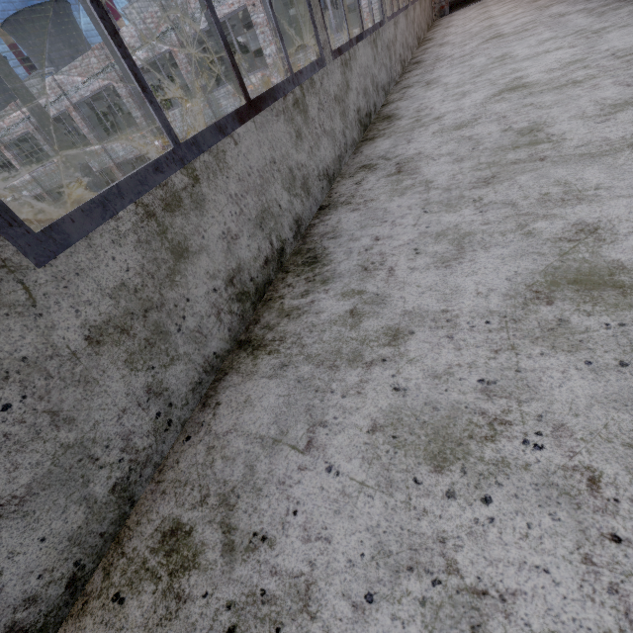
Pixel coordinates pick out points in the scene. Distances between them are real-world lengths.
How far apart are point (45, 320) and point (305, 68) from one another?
8.46 feet

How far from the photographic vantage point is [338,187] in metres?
2.82

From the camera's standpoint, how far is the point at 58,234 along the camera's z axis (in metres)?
0.98

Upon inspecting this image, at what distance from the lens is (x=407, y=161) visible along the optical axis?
2713 mm

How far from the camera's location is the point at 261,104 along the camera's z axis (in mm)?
1948

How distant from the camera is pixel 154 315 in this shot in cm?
127

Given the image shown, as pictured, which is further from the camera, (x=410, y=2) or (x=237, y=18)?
(x=237, y=18)

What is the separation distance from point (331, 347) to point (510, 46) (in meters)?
5.71

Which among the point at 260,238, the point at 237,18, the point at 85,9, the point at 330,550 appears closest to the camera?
the point at 330,550

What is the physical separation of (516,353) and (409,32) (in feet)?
28.4

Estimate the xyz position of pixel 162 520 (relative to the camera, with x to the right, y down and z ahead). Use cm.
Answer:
(-54, 71, 110)

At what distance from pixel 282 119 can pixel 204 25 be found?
673 inches

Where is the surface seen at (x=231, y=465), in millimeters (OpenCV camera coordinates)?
(-313, 550, 1170)

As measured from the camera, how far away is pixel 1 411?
855mm

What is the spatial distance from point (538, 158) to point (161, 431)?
8.63 feet

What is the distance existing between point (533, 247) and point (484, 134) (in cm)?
168

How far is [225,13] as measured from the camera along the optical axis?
13406 mm

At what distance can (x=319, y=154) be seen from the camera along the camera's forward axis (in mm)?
2682

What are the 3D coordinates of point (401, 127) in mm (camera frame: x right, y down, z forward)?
(936, -2096, 3502)

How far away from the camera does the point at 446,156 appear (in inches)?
99.2

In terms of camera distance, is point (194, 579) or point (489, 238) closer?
point (194, 579)

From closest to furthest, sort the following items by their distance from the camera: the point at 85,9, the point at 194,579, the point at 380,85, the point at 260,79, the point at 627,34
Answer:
the point at 194,579 < the point at 85,9 < the point at 627,34 < the point at 380,85 < the point at 260,79

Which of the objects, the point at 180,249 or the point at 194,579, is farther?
the point at 180,249
